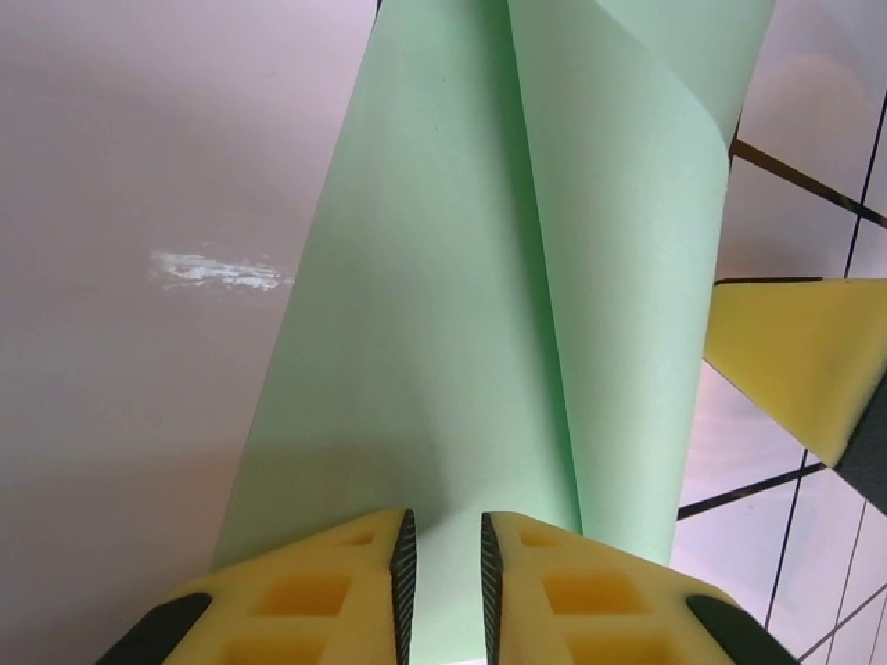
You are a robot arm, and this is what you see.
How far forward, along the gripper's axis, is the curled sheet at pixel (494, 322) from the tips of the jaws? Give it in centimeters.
2.1 cm
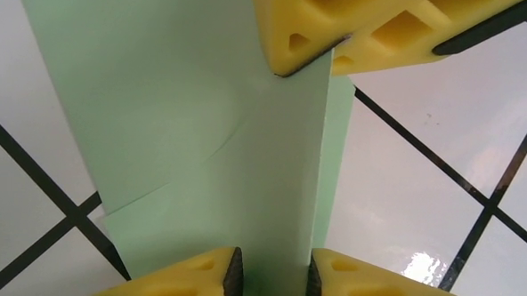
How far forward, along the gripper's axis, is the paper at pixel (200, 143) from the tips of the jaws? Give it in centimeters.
3.7 cm
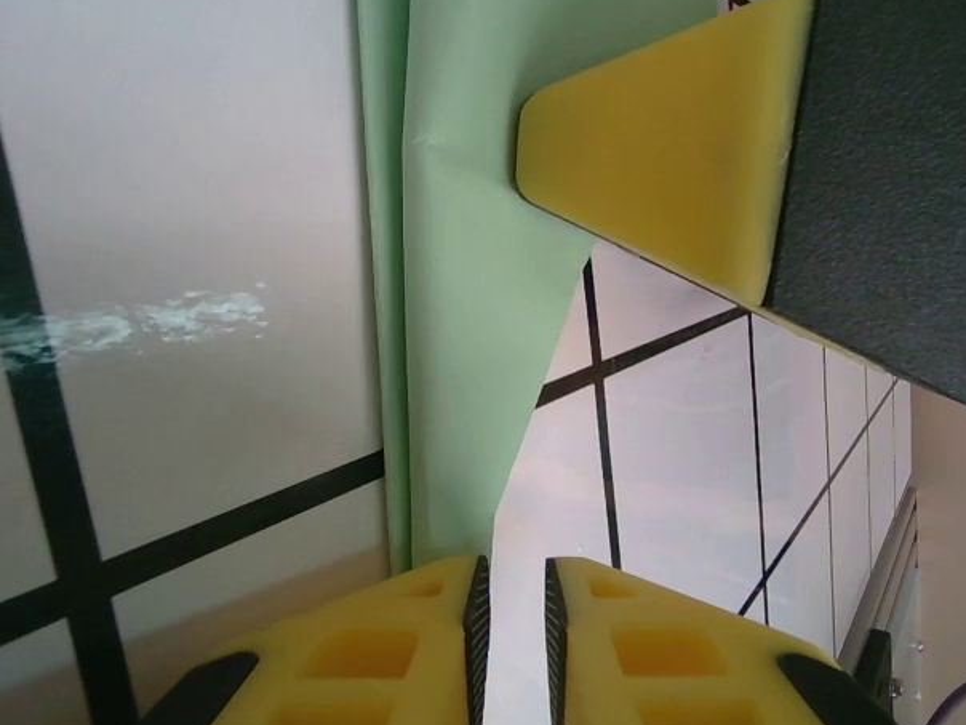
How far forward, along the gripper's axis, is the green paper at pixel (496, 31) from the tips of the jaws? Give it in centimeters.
3.9 cm
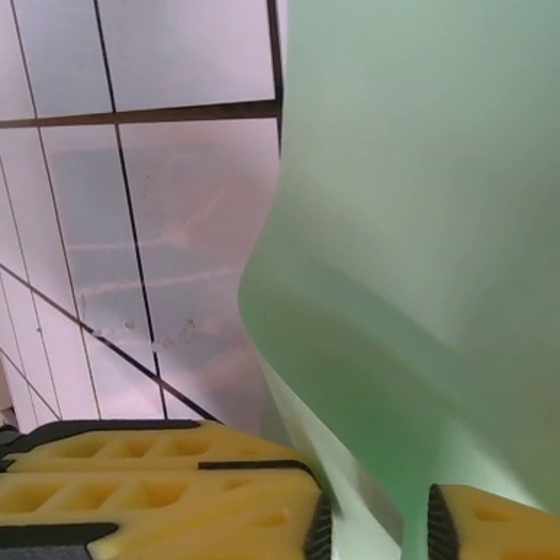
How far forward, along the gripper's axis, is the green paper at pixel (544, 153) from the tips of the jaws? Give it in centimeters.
1.6 cm
